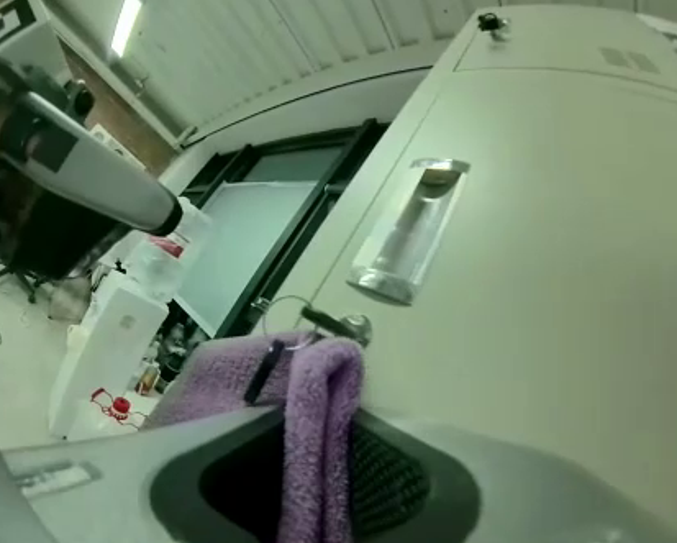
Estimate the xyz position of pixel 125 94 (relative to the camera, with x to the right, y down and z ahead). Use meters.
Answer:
(-3.340, -2.868, 2.649)

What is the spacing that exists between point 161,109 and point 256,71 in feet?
8.28

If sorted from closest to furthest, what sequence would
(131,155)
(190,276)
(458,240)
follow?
(458,240)
(190,276)
(131,155)

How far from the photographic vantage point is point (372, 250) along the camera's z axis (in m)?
0.15

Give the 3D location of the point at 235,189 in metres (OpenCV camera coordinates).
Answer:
(-1.098, -0.886, 2.453)

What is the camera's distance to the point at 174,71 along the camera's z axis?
240.6cm

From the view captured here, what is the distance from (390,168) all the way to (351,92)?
6.104ft

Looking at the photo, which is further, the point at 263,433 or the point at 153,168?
the point at 153,168

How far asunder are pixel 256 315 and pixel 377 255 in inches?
47.75

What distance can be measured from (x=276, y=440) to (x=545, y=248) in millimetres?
146

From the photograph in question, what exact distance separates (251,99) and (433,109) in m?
3.13

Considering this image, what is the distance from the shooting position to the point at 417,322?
0.12m

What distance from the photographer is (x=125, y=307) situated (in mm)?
870

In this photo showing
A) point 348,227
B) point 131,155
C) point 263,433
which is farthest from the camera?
point 131,155

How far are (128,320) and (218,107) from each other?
3.24 metres

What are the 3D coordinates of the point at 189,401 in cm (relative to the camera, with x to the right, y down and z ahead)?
(-7.8, 6.9, 10.9)

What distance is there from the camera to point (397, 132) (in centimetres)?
20.8

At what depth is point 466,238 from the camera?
0.13m

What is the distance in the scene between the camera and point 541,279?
9.8cm

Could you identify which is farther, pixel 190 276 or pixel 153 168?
pixel 153 168

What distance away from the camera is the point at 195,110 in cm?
308.8

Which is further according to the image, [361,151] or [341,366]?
[361,151]

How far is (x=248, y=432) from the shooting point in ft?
0.23
